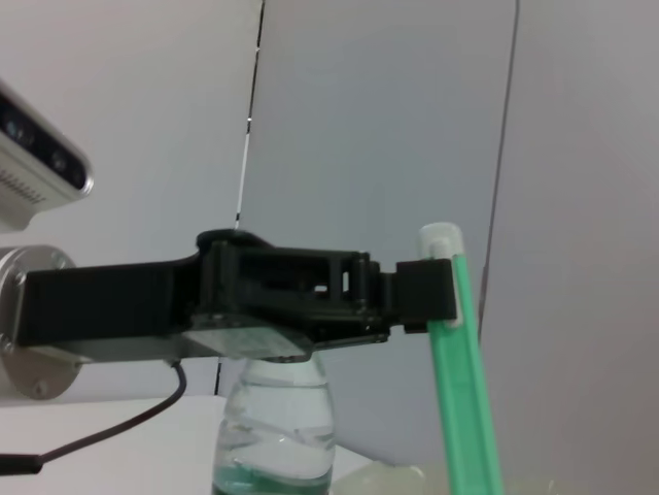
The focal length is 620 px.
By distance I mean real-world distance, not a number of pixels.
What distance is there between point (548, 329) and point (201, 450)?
1.178ft

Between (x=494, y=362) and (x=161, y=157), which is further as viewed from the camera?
(x=161, y=157)

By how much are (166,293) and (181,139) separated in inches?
25.71

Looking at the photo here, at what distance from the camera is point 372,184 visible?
27.53 inches

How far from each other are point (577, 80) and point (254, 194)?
1.490ft

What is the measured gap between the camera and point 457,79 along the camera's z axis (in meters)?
0.630

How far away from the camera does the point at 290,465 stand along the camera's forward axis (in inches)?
11.72

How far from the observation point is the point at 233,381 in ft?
2.787

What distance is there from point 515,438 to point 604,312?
136 millimetres

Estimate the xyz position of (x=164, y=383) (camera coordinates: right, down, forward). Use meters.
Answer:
(-0.227, 0.176, 0.824)

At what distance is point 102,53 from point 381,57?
0.327 metres

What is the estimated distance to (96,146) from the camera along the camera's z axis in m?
0.742

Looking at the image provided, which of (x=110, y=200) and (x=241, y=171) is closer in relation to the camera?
(x=110, y=200)

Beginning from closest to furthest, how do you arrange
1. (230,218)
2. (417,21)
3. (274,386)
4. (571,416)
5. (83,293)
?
1. (83,293)
2. (274,386)
3. (571,416)
4. (417,21)
5. (230,218)

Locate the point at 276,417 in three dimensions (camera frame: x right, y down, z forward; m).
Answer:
(-0.029, 0.081, 0.303)

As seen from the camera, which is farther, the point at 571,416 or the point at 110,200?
the point at 110,200

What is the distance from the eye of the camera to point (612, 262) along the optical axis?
501mm

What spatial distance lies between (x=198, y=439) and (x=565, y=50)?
527 millimetres

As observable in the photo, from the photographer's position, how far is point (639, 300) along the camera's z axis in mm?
482

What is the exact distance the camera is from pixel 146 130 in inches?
30.69

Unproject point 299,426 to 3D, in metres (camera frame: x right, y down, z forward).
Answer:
(-0.018, 0.086, 0.303)

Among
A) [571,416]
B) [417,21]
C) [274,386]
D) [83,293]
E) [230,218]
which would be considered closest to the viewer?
[83,293]

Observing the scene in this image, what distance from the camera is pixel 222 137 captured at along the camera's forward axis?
85.1 cm
